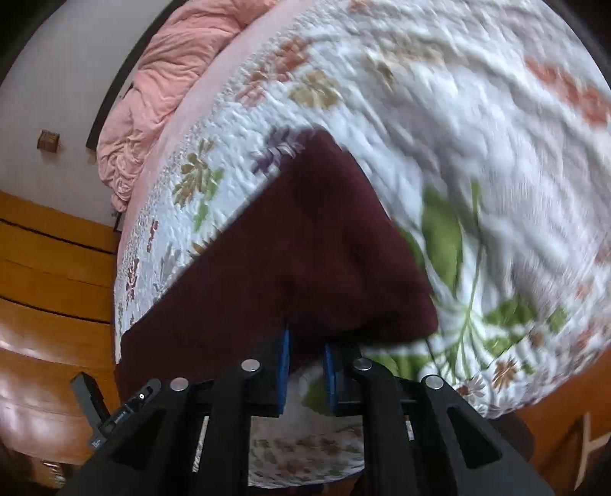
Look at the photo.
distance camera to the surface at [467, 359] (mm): 70
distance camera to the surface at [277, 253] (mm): 159
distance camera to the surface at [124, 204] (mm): 1114
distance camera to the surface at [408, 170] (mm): 113
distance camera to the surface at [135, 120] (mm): 805
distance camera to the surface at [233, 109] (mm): 303
